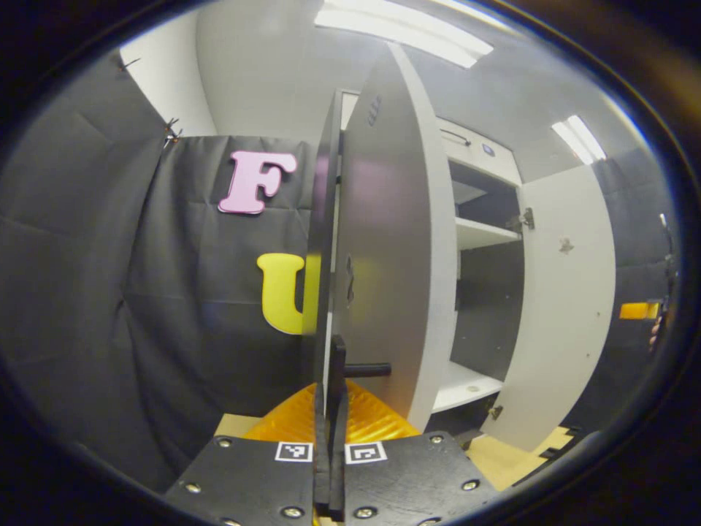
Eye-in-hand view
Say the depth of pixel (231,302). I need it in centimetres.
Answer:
75.3 cm, roughly.
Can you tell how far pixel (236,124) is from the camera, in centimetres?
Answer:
192.9 cm, roughly.
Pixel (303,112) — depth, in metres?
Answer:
The camera is 1.812 m from pixel (303,112).
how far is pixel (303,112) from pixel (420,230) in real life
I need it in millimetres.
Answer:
About 2404 mm.
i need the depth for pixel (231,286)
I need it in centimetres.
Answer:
It's about 75.9 cm away.
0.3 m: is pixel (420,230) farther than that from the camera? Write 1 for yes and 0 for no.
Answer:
0
